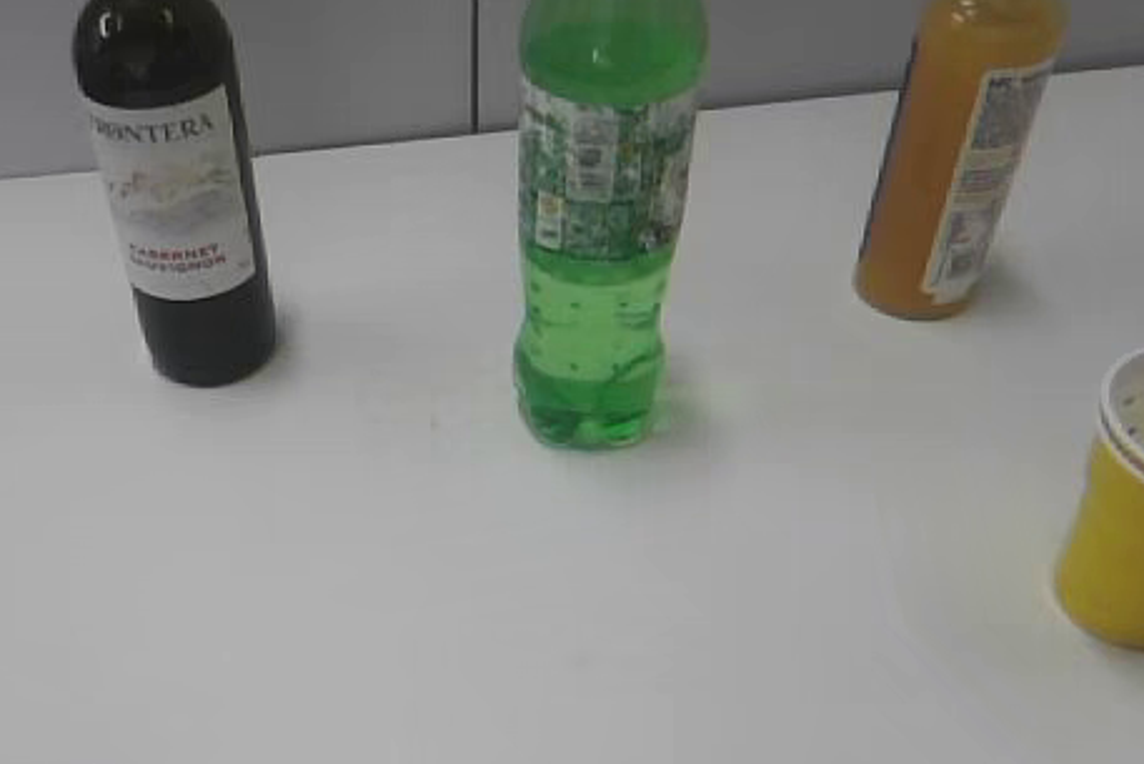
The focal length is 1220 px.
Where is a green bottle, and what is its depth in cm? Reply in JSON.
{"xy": [617, 51], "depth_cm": 37.3}
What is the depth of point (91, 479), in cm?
51.0
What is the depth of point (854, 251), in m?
0.609
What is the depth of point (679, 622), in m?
0.450
